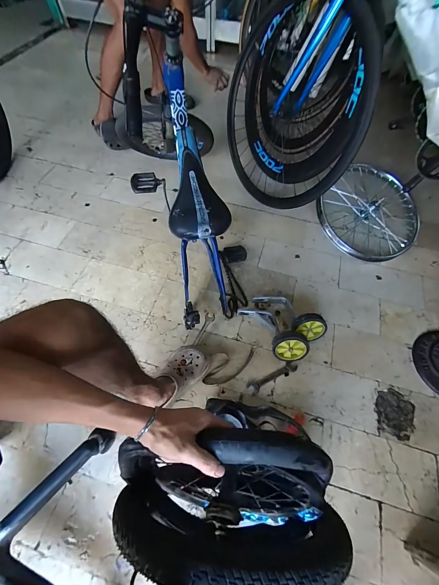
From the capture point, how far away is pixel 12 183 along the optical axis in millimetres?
1181

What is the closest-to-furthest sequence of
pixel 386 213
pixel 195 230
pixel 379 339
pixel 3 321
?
pixel 3 321, pixel 195 230, pixel 379 339, pixel 386 213

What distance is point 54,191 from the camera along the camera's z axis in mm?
1200

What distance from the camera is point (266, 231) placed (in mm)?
1095

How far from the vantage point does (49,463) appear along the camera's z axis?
0.688 metres

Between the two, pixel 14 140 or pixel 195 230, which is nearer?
pixel 195 230

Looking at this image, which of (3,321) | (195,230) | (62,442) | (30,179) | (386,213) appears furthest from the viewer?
(30,179)

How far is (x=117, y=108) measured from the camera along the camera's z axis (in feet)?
3.871

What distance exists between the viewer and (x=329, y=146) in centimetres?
96.3

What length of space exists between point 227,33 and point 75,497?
2.245 m

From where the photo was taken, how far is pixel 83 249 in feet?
3.367

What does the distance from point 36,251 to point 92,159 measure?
22.23 inches

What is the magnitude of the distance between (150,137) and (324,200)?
2.502 ft

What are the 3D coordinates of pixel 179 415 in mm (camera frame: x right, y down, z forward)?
(-55, 167, 367)

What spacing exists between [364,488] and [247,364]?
415mm

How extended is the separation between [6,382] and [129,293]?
2.181ft

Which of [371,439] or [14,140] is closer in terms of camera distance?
[371,439]

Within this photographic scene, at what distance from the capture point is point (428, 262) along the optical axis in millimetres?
1034

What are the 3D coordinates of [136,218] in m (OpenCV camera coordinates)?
(-0.343, -0.305, 1.116)

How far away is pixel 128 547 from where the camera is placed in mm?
369

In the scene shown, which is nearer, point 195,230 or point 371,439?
point 195,230

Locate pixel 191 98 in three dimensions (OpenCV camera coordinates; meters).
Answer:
(-0.159, -1.102, 1.533)

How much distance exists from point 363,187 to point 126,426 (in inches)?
50.23
